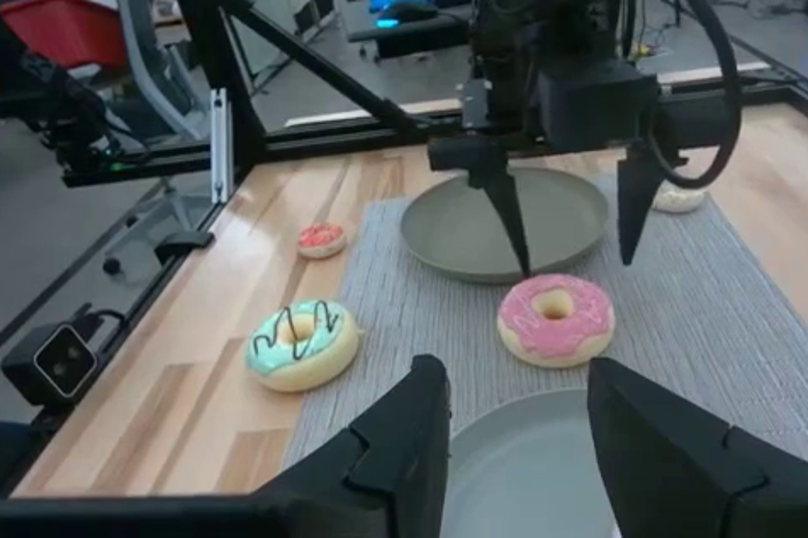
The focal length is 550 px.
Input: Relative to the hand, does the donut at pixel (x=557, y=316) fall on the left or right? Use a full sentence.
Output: For alignment with the donut at pixel (x=557, y=316), the direction of travel is right.
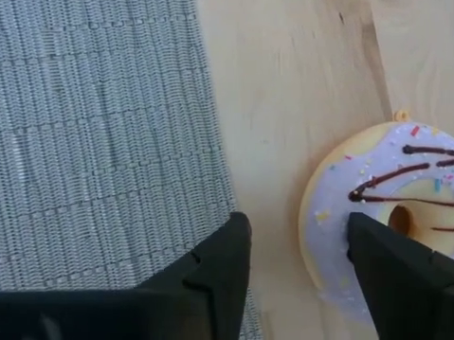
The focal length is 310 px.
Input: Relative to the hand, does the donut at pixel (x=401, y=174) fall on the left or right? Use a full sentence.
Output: For alignment with the donut at pixel (x=401, y=174), the direction of travel is right.
